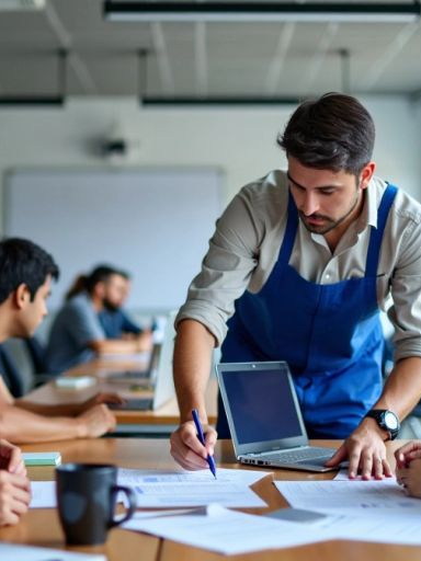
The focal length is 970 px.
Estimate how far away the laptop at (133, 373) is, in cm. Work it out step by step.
Edges: (106, 380), (162, 345)
True span ~ 31.6 cm
Span in the image = sqrt((162 - 106)**2 + (380 - 345)**2) = 66 px
Distance = focal length * true span / span in the image = 970 * 31.6 / 66 = 464.4 cm
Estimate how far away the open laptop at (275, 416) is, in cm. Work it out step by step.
Edges: (232, 448), (336, 449)
True span ~ 21.0 cm
Span in the image = sqrt((336 - 232)**2 + (449 - 448)**2) = 104 px
Distance = focal length * true span / span in the image = 970 * 21.0 / 104 = 195.9 cm
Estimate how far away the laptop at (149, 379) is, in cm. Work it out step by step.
Edges: (154, 319), (154, 411)
True span ~ 30.3 cm
Span in the image = 411 - 319 = 92 px
Distance = focal length * true span / span in the image = 970 * 30.3 / 92 = 319.5 cm
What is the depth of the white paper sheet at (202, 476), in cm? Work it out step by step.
Edges: (118, 475), (262, 477)
True span ~ 25.8 cm
Span in the image = sqrt((262 - 118)**2 + (477 - 475)**2) = 144 px
Distance = focal length * true span / span in the image = 970 * 25.8 / 144 = 173.8 cm
